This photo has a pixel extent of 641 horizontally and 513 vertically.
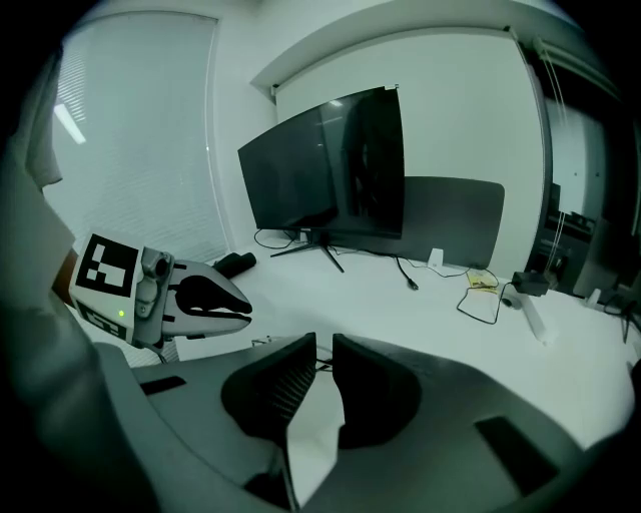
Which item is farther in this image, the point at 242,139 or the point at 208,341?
the point at 242,139

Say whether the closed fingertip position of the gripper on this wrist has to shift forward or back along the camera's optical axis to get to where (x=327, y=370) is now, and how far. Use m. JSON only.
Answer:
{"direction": "forward", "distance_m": 0.091}

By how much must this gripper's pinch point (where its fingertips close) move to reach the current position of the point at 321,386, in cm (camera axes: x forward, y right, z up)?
(6.9, 0.5, -12.6)

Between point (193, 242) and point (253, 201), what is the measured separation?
0.41 meters

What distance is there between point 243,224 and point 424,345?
3.210ft

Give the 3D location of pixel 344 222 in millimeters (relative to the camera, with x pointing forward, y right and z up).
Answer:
(446, 65, 107)

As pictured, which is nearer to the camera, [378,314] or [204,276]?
[204,276]

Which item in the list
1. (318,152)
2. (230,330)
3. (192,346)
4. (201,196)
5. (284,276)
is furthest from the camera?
(201,196)

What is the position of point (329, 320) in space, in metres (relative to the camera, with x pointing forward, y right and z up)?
(0.292, 0.013, -0.124)

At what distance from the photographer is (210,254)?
29.83 inches

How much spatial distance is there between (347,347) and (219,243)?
93.9 centimetres

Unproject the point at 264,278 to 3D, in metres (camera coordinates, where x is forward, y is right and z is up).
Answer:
(0.479, -0.189, -0.064)

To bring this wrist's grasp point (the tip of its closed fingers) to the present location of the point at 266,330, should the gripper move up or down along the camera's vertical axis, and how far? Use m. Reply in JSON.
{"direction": "down", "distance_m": 0.093}

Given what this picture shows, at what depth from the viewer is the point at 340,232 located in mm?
471

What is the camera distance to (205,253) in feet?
2.41

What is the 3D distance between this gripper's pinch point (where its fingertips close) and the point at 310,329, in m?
0.19

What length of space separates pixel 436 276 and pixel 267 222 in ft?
2.19

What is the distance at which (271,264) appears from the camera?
0.57 m

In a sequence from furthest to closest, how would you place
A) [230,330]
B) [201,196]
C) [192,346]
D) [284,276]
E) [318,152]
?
1. [201,196]
2. [284,276]
3. [318,152]
4. [192,346]
5. [230,330]

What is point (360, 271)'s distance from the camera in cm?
45.0

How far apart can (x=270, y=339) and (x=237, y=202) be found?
82.3cm

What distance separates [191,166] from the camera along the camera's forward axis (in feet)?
1.87

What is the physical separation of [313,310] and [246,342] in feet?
0.50

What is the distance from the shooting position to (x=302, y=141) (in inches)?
15.12

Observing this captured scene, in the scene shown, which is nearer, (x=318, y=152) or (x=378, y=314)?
(x=378, y=314)

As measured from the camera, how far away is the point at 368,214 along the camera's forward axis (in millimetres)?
396

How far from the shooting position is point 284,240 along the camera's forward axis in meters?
0.81
